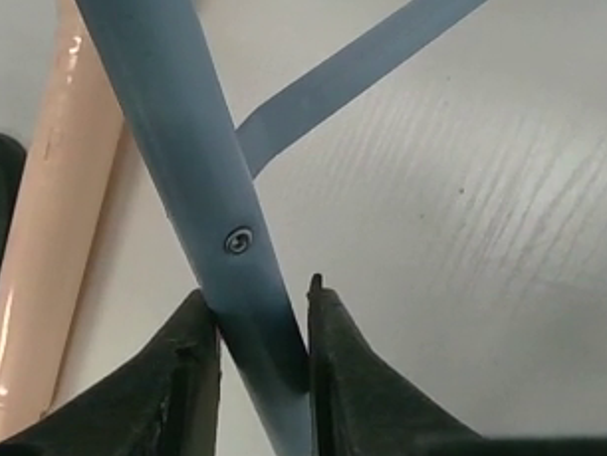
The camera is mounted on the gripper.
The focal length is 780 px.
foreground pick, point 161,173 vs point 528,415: point 161,173
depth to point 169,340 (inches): 4
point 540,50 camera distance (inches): 9
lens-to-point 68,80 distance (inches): 12
